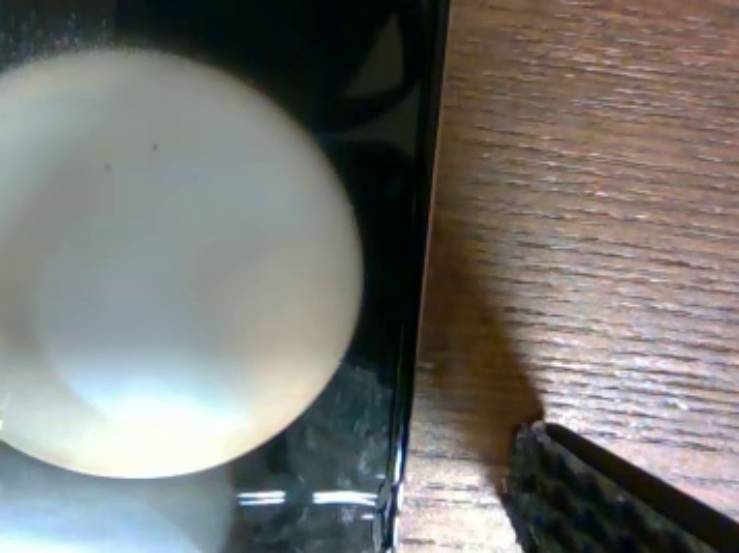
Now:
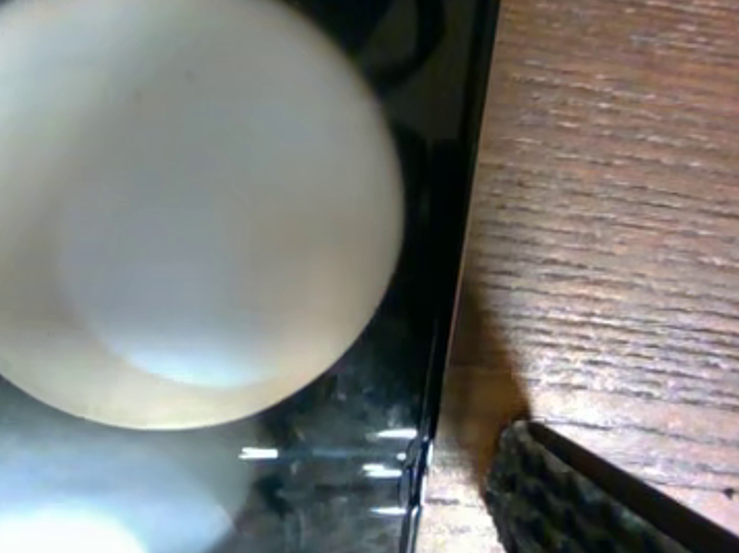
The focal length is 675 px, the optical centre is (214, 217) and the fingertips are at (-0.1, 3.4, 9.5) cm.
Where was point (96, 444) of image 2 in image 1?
[76, 493]
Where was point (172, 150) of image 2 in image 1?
[142, 215]
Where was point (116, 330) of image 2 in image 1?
[89, 381]
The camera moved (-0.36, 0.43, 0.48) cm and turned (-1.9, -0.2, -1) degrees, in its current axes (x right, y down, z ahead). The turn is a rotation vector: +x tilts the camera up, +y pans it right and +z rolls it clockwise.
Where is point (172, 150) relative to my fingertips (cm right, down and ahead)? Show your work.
Match in image 1: (142, 215)
Lens distortion: small
With the camera's turn undone = (142, 215) rotated by (1.9, 0.2, 1) degrees = (145, 191)
Disparity in y = 191 - 150 = 41 px
Pixels from centre = 191 - 217 = -26 px
Depth = (focal length × move down - pixels from centre × move ahead) / disparity = (675 × 0.43 - (-26) × 0.48) / 41 = (290.25 - (-12.48)) / 41 = 302.73 / 41 = 7.4 cm
Right of the camera = (x - centre x) × depth / focal length = (172 - 214) × 7.4 / 675 = -0.5 cm
Down from the camera = (y - centre y) × depth / focal length = (150 - 217) × 7.4 / 675 = -0.7 cm
Offset = (right, down, depth) - fingertips = (-0.5, -0.7, 7.4) - (-0.1, 3.4, 9.5) = (-0.4, -4.1, -2.1) cm
Between the fingers? no
